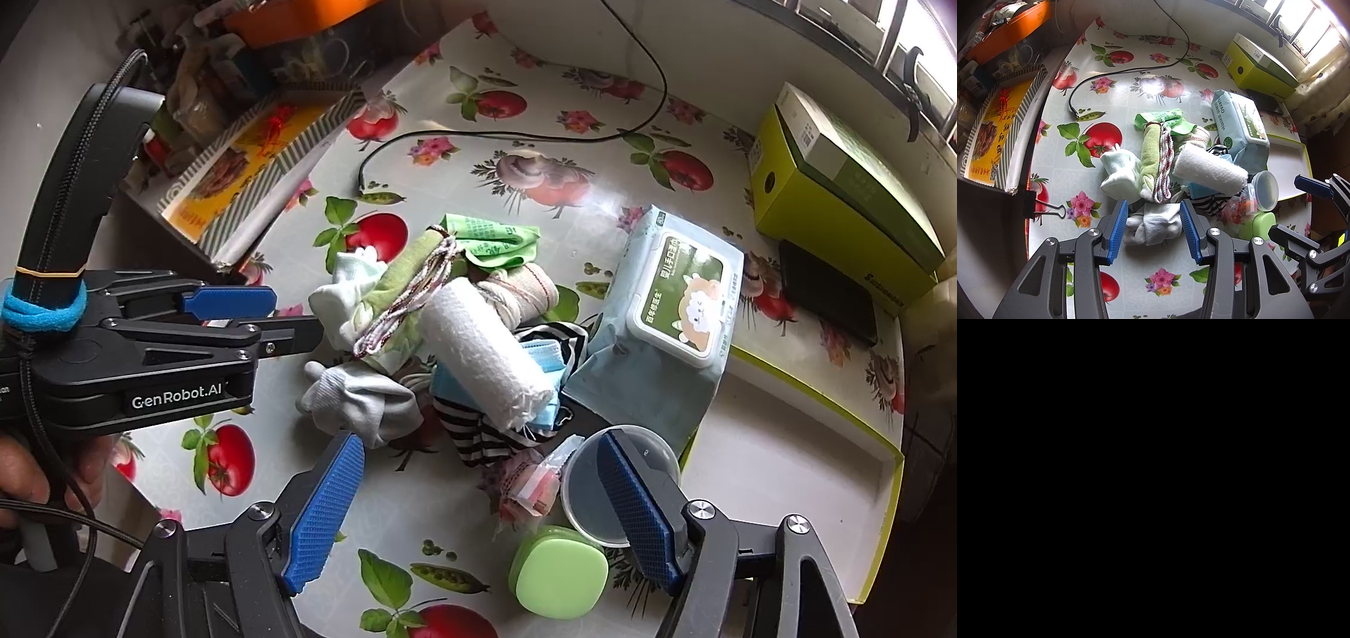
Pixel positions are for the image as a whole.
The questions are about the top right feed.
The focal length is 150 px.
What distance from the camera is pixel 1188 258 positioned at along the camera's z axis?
21.0cm

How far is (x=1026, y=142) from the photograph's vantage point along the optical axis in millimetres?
237

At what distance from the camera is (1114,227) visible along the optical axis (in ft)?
0.277

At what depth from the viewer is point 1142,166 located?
0.196 m

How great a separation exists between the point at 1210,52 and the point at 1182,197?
50.8cm

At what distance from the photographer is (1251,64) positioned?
279 millimetres

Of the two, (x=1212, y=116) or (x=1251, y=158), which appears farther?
(x=1212, y=116)

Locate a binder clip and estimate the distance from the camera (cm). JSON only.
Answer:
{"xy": [1043, 211], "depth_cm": 19.8}

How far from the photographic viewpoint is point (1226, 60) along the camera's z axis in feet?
1.214

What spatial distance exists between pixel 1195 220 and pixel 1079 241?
0.072 m

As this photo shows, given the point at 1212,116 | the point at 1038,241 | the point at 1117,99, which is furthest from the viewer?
the point at 1212,116

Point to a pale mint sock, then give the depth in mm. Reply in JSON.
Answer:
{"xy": [1119, 169], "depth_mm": 194}

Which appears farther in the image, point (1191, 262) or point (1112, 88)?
point (1112, 88)

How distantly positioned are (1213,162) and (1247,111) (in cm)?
15.1

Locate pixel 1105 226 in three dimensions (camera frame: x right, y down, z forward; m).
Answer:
(-0.029, 0.038, 0.085)

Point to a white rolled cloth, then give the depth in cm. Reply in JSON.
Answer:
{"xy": [1210, 169], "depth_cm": 18.8}

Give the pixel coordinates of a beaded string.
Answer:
(1166,167)

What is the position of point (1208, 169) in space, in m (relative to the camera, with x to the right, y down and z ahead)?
(0.073, 0.007, 0.188)

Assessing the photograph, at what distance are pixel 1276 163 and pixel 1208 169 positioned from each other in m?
0.267

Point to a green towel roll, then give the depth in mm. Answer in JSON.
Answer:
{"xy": [1150, 156], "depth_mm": 196}

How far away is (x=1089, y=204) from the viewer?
0.707 feet

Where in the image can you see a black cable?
(1128, 70)

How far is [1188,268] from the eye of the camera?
20.4cm
